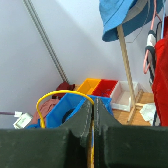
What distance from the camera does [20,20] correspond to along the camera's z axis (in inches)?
35.11

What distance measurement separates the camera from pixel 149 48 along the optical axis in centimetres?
35.8

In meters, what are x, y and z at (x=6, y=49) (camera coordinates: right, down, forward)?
(-0.423, -0.190, 0.845)

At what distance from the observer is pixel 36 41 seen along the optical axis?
986 mm

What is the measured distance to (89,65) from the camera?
974mm

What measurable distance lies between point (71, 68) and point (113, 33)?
584 mm

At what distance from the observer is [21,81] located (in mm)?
929

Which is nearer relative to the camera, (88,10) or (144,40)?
(144,40)

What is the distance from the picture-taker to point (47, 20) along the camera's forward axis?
92.2cm

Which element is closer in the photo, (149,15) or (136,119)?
(149,15)

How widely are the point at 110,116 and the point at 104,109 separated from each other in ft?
0.046

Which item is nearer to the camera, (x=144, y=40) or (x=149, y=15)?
(x=149, y=15)

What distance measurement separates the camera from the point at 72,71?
1106 millimetres

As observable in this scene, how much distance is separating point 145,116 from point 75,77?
1.931 ft

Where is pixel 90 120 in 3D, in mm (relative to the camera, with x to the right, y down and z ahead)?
(4, 23, 94)

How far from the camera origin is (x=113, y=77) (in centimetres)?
93.3

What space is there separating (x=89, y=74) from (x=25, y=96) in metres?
0.432
